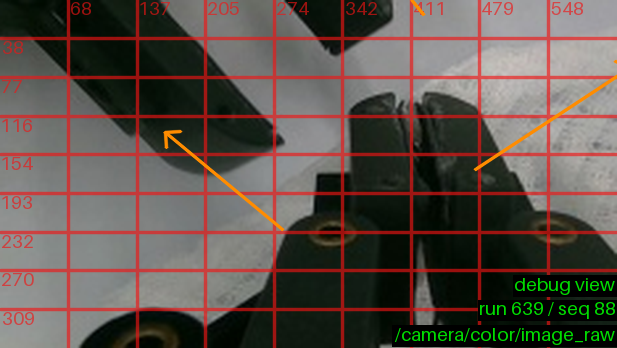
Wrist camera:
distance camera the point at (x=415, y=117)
Judging by eye, the point at (x=415, y=117) is 98 millimeters from the camera.

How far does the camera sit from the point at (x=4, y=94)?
The z-distance from the camera to the point at (x=4, y=94) is 218 millimeters.

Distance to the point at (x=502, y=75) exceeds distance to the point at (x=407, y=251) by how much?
Compared with the point at (x=407, y=251), the point at (x=502, y=75) is farther from the lens by 78 millimeters.

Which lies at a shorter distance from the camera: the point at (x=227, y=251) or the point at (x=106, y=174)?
Between the point at (x=227, y=251) and the point at (x=106, y=174), the one that comes first in depth is the point at (x=227, y=251).

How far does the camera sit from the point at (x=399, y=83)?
In camera coordinates, the point at (x=399, y=83) has a depth of 167 millimeters.

